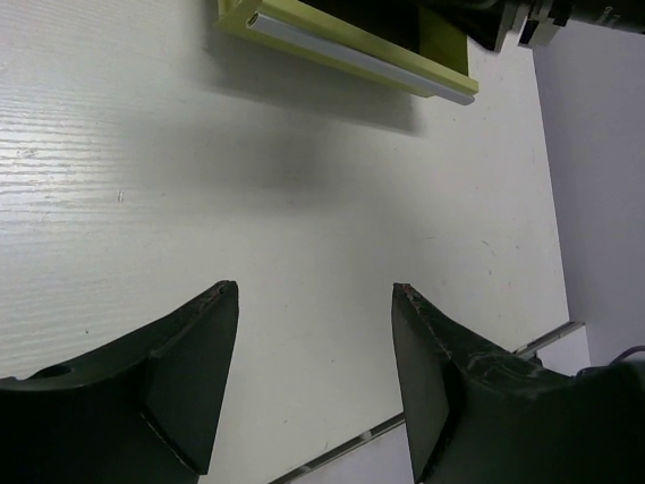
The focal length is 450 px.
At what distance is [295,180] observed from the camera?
0.348 m

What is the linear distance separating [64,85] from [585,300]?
75.7 centimetres

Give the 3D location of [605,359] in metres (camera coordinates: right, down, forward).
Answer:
(0.452, 0.188, 0.696)

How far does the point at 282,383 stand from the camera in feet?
1.060

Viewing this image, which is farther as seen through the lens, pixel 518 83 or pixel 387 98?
pixel 518 83

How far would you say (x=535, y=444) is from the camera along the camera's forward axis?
51mm

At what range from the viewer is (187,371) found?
0.098m

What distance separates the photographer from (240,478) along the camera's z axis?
0.965ft

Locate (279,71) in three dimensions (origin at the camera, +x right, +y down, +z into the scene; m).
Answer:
(-0.034, -0.133, 0.347)

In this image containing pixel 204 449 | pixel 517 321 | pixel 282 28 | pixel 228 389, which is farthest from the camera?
pixel 517 321

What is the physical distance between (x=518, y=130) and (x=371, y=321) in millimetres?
402

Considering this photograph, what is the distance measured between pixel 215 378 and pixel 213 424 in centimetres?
1.2

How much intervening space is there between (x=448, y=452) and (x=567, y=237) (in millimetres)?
749

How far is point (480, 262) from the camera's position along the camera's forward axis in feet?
1.704

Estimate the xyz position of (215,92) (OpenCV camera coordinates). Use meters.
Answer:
(-0.074, -0.104, 0.309)

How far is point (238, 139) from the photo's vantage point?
318mm

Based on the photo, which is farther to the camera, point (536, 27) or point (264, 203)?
point (264, 203)

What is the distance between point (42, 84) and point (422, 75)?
262mm

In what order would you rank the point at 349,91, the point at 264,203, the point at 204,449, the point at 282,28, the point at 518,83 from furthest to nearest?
1. the point at 518,83
2. the point at 349,91
3. the point at 264,203
4. the point at 282,28
5. the point at 204,449

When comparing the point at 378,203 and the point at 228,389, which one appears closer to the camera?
the point at 228,389

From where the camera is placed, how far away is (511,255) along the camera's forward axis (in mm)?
573

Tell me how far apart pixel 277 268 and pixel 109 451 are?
26.4 centimetres

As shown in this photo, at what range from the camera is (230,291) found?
13.9 cm
